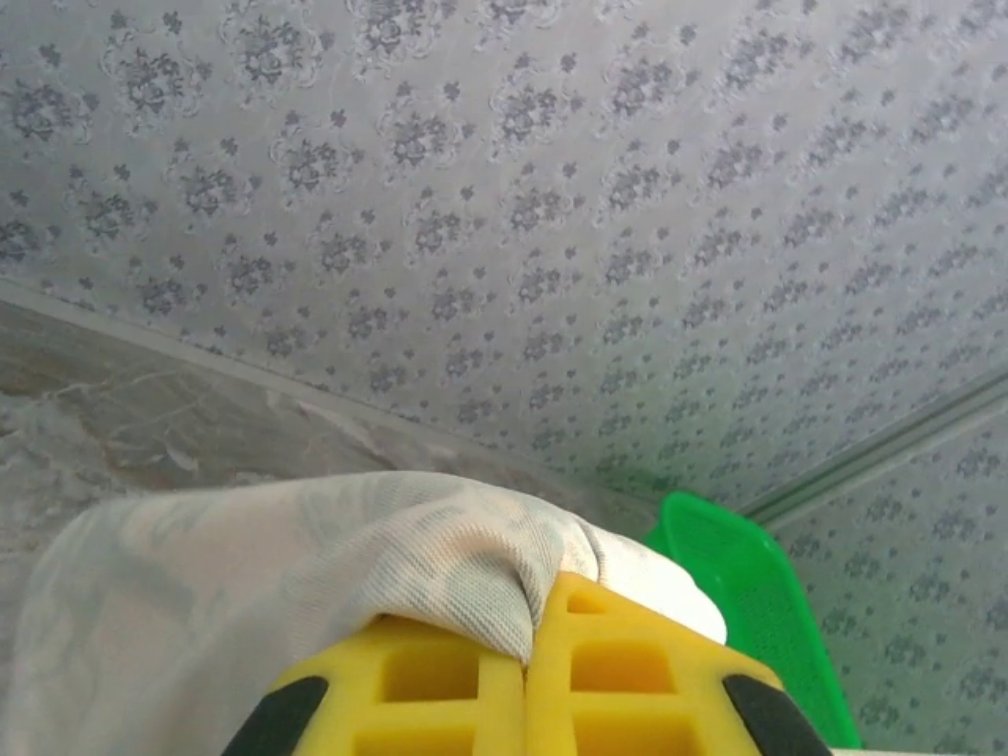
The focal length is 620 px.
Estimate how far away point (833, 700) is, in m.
0.739
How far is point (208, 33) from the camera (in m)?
0.400
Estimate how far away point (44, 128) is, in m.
0.435
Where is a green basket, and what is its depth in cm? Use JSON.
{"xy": [756, 605], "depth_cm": 85.8}
